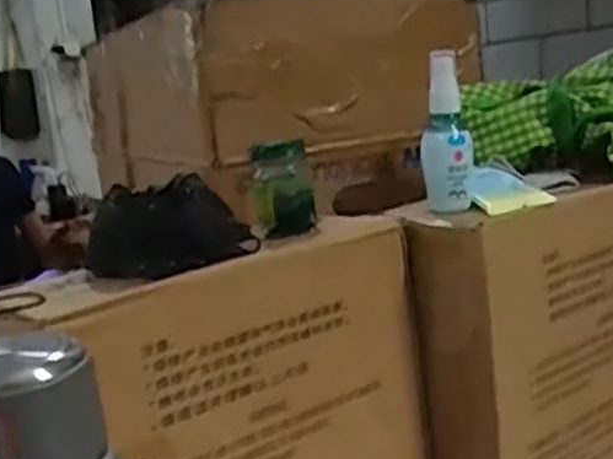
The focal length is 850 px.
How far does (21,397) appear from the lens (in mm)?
364

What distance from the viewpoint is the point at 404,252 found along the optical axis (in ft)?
2.094

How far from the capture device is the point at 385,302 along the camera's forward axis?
0.633m

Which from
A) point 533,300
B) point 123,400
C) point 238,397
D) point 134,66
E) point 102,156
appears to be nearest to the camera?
point 123,400

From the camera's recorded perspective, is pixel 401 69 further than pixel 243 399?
Yes

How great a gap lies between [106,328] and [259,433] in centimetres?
14.2

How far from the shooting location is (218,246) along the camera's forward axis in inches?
23.58

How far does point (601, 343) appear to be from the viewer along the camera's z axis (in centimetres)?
69.5

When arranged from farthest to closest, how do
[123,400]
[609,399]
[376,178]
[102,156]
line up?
[102,156] > [376,178] > [609,399] > [123,400]

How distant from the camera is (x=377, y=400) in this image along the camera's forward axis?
629 millimetres

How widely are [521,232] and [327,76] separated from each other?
321 millimetres

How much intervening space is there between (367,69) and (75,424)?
589mm

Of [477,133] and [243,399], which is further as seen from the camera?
[477,133]

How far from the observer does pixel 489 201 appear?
0.654m

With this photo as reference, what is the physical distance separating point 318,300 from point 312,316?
0.013 m

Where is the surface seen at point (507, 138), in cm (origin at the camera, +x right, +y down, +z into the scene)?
(17.7, -8.0, 73.9)

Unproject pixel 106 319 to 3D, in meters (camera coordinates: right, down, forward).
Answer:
(-0.113, 0.051, 0.488)

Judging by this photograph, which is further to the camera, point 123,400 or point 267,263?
point 267,263

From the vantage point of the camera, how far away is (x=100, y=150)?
1254mm

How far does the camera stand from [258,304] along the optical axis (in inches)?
22.28

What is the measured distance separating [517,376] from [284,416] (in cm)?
18.1

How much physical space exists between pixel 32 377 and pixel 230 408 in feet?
0.670

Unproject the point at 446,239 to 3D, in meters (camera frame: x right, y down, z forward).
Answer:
(0.102, 0.008, 0.615)
